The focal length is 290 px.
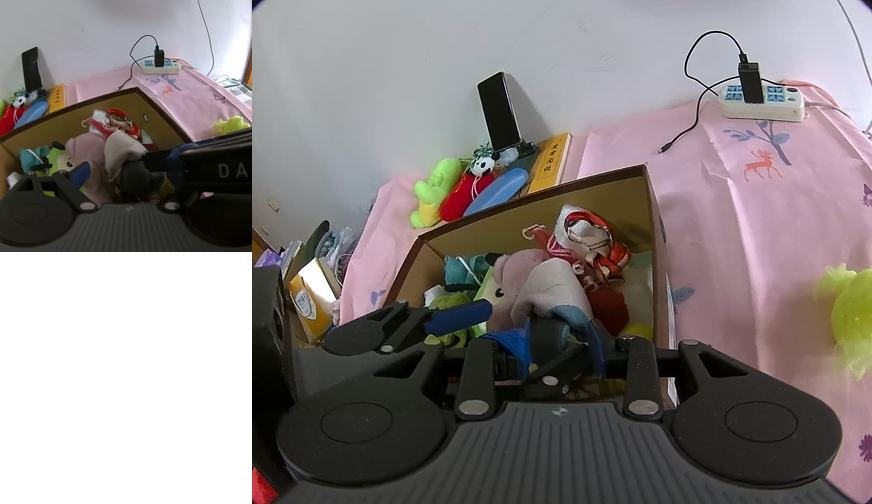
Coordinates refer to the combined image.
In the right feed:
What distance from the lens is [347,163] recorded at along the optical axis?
0.72 meters

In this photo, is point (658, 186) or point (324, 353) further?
point (658, 186)

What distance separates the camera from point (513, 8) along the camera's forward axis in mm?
388

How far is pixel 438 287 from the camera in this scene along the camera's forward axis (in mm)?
360

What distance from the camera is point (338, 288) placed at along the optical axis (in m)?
0.64

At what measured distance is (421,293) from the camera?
1.162 feet

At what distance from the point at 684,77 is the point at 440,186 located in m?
0.57

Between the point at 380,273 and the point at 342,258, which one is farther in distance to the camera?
the point at 342,258

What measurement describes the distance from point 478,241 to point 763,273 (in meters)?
0.33

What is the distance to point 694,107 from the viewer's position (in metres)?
0.46

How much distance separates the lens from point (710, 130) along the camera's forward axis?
405 millimetres

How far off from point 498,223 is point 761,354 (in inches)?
12.01

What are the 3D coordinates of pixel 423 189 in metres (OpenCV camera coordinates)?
(-0.296, -0.137, 0.559)

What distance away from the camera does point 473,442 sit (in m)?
0.04

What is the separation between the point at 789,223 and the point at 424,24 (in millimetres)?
716

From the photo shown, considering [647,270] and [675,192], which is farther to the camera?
[675,192]

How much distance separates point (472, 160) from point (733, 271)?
533 mm

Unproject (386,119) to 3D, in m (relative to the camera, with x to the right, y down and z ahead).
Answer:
(-0.458, -0.346, 0.597)

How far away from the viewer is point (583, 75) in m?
0.49

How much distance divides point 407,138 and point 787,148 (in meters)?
0.82

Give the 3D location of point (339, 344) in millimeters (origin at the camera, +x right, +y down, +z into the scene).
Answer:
(-126, 52, 122)

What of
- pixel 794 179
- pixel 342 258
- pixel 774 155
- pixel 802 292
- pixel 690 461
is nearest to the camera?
pixel 690 461

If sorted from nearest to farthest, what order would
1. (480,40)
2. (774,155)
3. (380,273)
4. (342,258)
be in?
(774,155) → (480,40) → (380,273) → (342,258)
